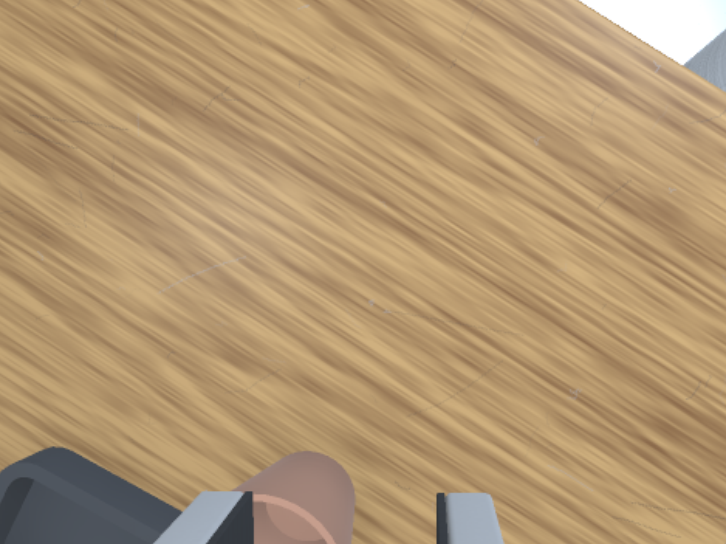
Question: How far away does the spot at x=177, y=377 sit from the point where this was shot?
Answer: Approx. 0.337 m.

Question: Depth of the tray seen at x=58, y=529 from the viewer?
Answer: Approx. 0.346 m.

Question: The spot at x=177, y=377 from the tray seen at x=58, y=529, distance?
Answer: Approx. 0.111 m.

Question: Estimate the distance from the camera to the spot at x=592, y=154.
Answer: Approx. 0.302 m.

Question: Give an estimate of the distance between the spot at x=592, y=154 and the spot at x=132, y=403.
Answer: Approx. 0.280 m.

